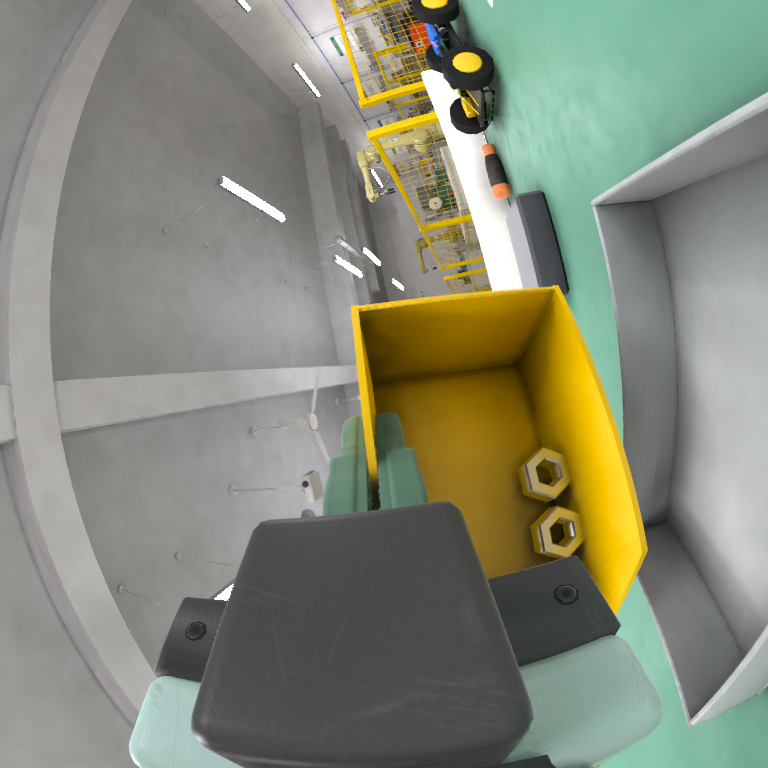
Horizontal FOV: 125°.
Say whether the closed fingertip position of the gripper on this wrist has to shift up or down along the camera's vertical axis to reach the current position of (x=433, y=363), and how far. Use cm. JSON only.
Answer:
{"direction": "up", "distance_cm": 3.4}

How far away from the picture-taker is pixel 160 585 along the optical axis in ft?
8.09

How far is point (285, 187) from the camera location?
21.300 feet

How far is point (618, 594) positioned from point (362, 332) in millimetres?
170

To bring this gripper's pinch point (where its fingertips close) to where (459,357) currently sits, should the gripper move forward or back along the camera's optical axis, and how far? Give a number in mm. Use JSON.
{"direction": "forward", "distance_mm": 32}

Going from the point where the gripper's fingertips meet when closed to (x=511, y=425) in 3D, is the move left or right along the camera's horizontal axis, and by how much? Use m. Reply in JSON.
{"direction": "right", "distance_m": 0.081}

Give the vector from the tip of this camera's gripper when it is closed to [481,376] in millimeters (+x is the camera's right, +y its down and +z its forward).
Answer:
(66, -27, 45)

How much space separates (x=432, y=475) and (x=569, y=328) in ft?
0.34

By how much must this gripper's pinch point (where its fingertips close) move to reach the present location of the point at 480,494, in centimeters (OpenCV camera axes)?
(5.8, 3.8, 1.4)

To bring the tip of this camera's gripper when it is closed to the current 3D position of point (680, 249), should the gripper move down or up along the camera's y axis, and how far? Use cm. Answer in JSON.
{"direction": "up", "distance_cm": 8.6}

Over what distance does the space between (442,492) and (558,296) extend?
0.12 metres

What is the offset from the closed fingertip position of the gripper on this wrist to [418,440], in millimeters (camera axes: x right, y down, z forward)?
(25, 10, 30)

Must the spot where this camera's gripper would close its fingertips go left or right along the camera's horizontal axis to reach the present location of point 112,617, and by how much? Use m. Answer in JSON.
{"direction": "left", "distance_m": 1.803}

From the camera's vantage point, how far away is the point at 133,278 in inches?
112.92

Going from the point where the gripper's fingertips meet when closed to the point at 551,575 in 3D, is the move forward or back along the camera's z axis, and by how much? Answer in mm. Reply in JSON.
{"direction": "back", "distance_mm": 114}

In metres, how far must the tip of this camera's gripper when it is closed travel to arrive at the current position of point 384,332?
0.05

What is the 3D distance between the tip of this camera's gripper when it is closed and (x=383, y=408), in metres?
0.04

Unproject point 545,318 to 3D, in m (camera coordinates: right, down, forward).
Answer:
(0.083, -0.034, 0.166)

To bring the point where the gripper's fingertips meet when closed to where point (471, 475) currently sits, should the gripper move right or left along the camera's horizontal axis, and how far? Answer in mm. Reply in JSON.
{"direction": "right", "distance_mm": 54}

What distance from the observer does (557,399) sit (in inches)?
6.52
